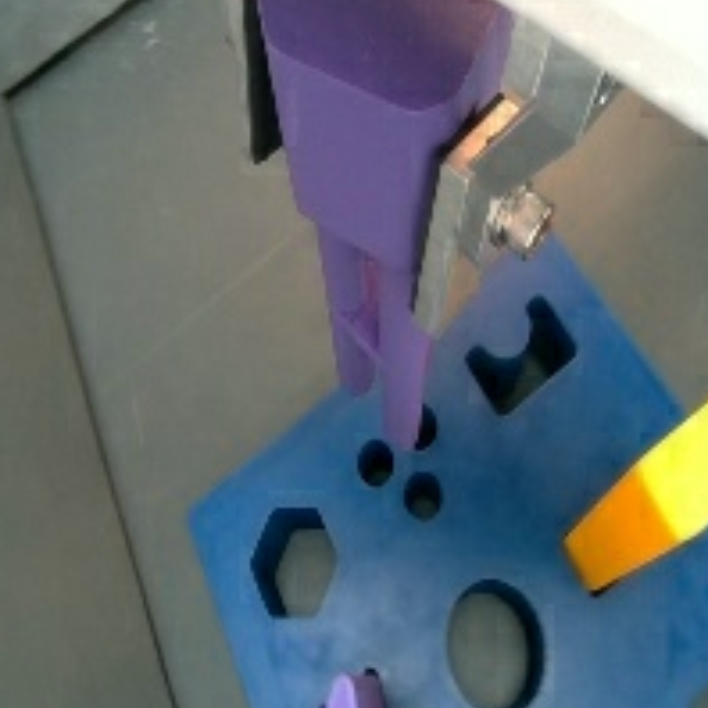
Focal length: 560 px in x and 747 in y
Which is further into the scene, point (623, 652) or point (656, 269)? Point (656, 269).
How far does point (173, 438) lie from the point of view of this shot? 36.0 cm.
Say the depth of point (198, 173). 42.1 cm.
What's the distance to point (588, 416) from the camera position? 28.4 cm.
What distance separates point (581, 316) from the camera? 29.9 cm.
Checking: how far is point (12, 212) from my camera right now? 40.7 cm.
